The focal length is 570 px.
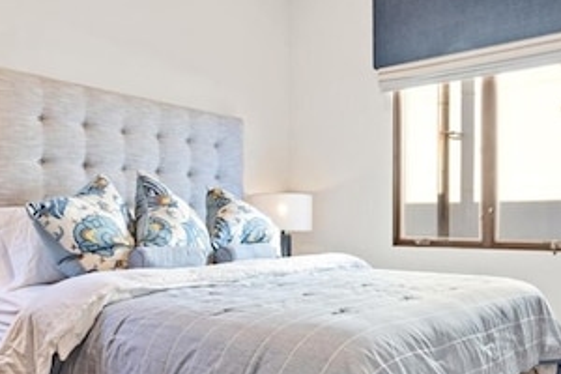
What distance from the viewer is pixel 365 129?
13.5 feet

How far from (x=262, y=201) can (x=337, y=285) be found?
1692 millimetres

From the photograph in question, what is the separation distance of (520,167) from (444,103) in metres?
0.69

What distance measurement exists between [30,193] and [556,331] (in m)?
2.50

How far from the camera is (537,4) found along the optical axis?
10.7 feet

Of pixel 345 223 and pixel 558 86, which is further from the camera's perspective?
pixel 345 223

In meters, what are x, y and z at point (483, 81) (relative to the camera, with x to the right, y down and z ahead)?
(1.31, -0.68, 3.63)

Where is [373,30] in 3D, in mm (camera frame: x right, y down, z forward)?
(671, -1116, 4090)

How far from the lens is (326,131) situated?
4355mm

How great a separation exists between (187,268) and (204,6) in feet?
7.20

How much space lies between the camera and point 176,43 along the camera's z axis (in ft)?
12.2

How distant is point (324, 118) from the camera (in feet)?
14.4

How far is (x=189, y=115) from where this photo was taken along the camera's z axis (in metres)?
3.62

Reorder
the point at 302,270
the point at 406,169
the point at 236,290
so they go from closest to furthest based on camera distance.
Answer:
the point at 236,290
the point at 302,270
the point at 406,169

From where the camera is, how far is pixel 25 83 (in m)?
2.78

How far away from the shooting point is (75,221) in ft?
8.17

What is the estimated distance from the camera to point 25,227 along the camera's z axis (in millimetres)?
2539

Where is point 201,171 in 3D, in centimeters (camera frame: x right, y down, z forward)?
(-51, -10, 368)

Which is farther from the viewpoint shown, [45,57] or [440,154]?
[440,154]

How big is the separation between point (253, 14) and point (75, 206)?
2.37m

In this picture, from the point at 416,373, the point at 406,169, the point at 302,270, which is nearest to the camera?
the point at 416,373

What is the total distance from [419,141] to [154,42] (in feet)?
6.23

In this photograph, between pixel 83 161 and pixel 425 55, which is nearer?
pixel 83 161
